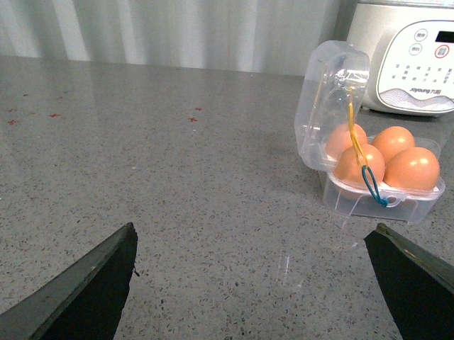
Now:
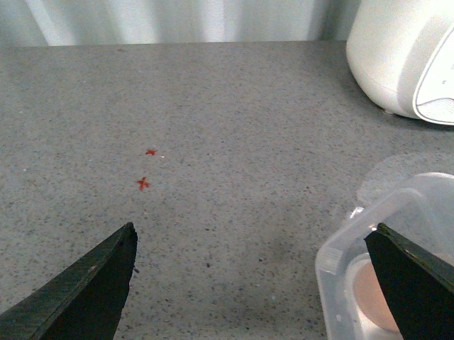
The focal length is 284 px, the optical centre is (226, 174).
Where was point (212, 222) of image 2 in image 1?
[236, 135]
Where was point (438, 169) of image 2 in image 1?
hidden
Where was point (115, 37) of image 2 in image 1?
[174, 61]
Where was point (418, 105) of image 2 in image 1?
[380, 94]
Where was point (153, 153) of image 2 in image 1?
[199, 108]
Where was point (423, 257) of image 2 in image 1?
on the gripper
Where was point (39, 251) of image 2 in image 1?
[126, 135]
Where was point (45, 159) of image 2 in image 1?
[127, 104]
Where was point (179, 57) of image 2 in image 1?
[218, 74]
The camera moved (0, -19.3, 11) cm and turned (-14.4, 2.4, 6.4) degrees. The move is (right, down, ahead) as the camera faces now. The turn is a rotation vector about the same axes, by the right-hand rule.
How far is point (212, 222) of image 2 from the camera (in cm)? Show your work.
Same point in image 1: (236, 135)
Lens distortion: small
With the camera's turn undone = (236, 135) rotated by (14.4, -2.4, -6.4) degrees = (215, 58)
Shift in y = 58 - 222 = -164 px
Pixels from centre = 58 - 174 = -116 px
Depth = (focal length * move down - pixels from centre * move ahead) / shift = (284 * (-19.3) - (-116) * 11) / (-164) = (-5481.2 - (-1276)) / (-164) = -4205.2 / (-164) = 25.6 cm
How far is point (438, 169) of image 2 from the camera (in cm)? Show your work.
Same point in image 1: hidden, so can't triangulate
Depth: about 30.1 cm
